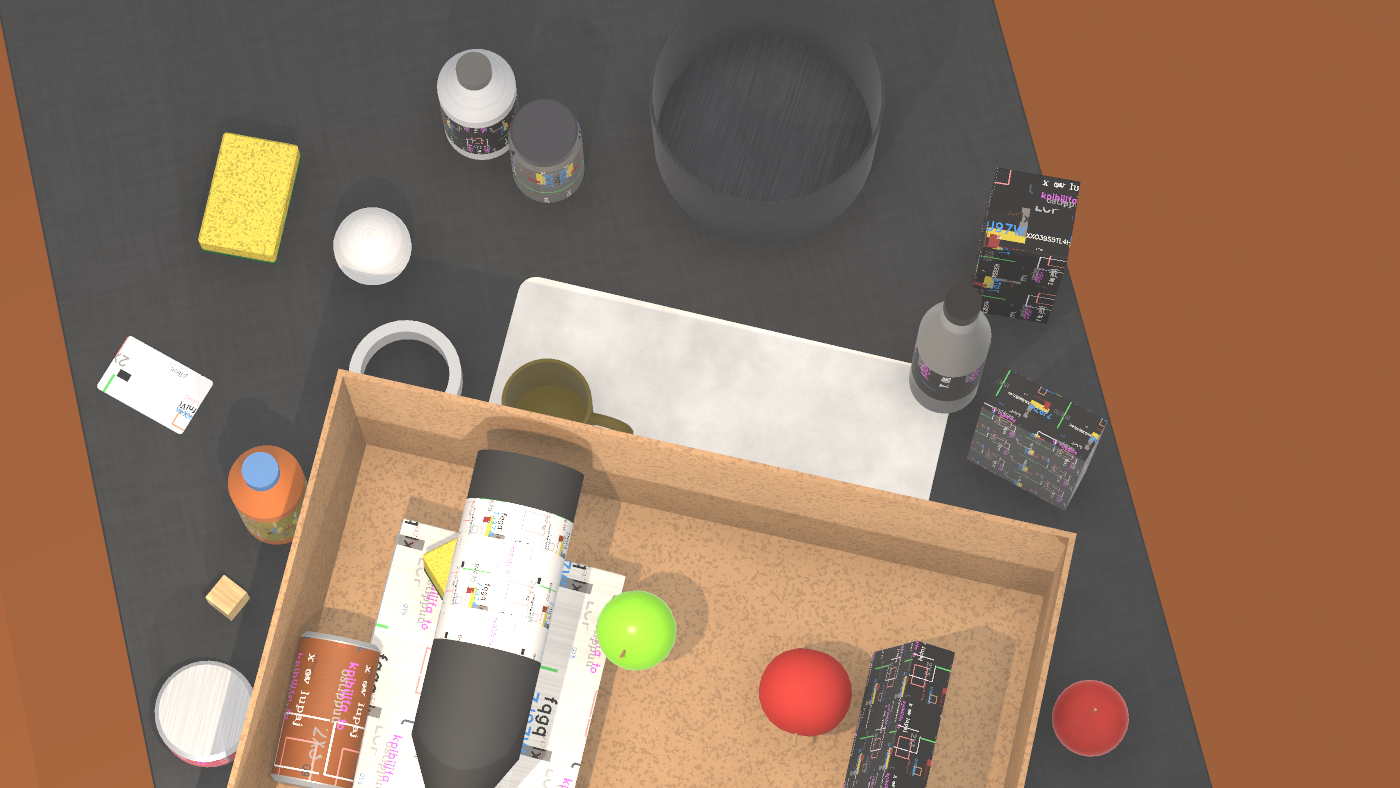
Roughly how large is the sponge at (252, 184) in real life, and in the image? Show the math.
Physical size ≈ 10.8 cm
Endpoints: (235, 257), (263, 139)
Size in pixels = √((263 − 235)² + (257 − 139)²) = 121 px
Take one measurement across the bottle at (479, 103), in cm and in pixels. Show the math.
Physical size ≈ 6.5 cm
Endpoints: (441, 110), (517, 98)
Size in pixels = √((517 − 441)² + (110 − 98)²) = 77 px
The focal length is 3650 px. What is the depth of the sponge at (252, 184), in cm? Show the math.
Depth = focal length × physical size ÷ size in pixels = 3650 × 10.8 ÷ 121 = 325.8 cm
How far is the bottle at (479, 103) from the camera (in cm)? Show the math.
Depth = focal length × physical size ÷ size in pixels = 3650 × 6.5 ÷ 77 = 308.1 cm
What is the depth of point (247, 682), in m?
3.03
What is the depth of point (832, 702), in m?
2.99
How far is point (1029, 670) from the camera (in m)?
3.04
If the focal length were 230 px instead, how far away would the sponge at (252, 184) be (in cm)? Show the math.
Depth = focal length × physical size ÷ size in pixels = 230 × 10.8 ÷ 121 = 20.5 cm
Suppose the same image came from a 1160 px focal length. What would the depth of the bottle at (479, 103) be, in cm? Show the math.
Depth = focal length × physical size ÷ size in pixels = 1160 × 6.5 ÷ 77 = 97.9 cm
